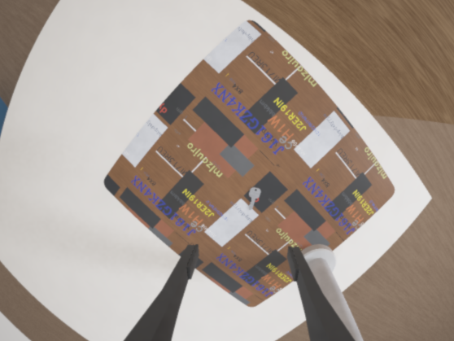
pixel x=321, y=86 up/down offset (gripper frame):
Up 15.3 cm.
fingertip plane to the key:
26.1 cm.
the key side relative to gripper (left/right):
Right.
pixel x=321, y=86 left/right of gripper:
Right.
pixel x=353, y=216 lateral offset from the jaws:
Right 22.2 cm.
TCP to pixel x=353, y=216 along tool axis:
26.6 cm.
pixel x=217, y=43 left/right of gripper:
Left.
